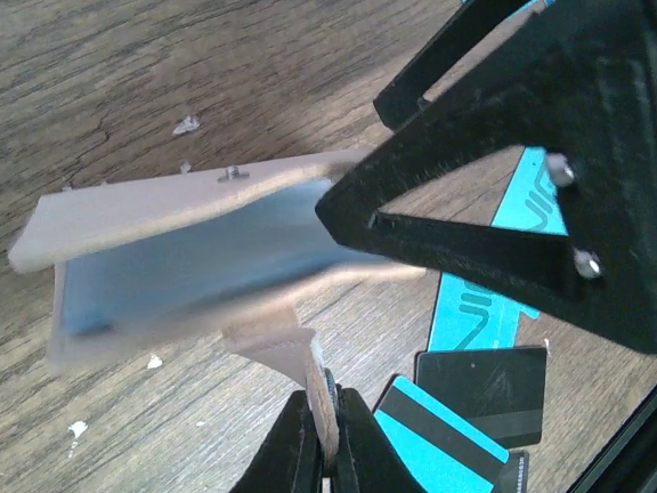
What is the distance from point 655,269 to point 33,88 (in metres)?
0.181

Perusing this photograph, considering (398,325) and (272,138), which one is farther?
(398,325)

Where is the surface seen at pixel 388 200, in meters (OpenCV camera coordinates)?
(0.013, -0.010, 0.098)

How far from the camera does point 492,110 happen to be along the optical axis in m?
0.067

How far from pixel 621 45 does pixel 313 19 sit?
0.163 m

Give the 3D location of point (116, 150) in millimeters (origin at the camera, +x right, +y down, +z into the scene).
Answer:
(-77, -35, 161)

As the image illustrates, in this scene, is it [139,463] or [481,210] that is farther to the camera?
[481,210]

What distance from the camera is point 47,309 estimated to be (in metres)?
0.151

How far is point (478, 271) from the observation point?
0.097m

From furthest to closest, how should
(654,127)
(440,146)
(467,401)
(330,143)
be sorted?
(467,401)
(330,143)
(440,146)
(654,127)

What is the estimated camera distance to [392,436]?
0.678 ft

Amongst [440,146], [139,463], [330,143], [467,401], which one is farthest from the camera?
[467,401]

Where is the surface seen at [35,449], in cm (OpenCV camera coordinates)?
(-10.1, 7.0, 15.0)

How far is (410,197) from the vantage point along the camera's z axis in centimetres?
21.1

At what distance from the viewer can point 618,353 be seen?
27.3 centimetres

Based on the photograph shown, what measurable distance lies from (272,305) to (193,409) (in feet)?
0.289

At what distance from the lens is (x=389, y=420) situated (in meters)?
0.206

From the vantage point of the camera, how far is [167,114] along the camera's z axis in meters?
0.168

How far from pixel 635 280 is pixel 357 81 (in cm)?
15.6

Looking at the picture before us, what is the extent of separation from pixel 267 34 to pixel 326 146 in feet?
0.168

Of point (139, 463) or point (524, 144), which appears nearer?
point (524, 144)

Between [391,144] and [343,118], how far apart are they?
115mm

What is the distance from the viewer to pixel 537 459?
24.5cm
